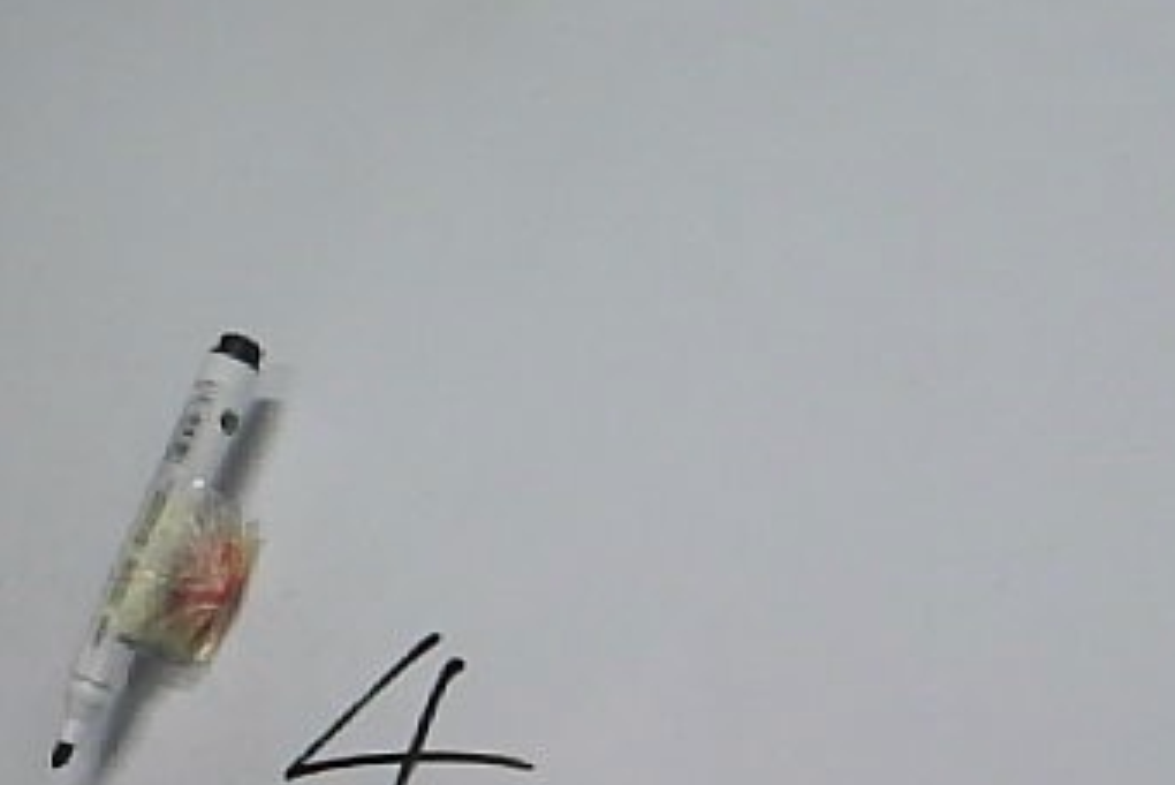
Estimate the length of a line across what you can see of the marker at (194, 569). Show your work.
Physical size ≈ 3.3 cm
Opposite edges: (126, 542), (239, 587)
Size in the image = √((239 - 126)² + (587 - 542)²) = 122 px
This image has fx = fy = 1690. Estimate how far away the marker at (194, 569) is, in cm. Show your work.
Depth = focal length · physical size / size in the image = 1690 · 3.3 / 122 = 45.7 cm
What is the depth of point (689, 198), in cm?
43.5
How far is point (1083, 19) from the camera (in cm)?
38.7
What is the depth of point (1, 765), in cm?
50.7
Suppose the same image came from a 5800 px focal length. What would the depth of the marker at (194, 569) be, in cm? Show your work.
Depth = focal length · physical size / size in the image = 5800 · 3.3 / 122 = 156.9 cm
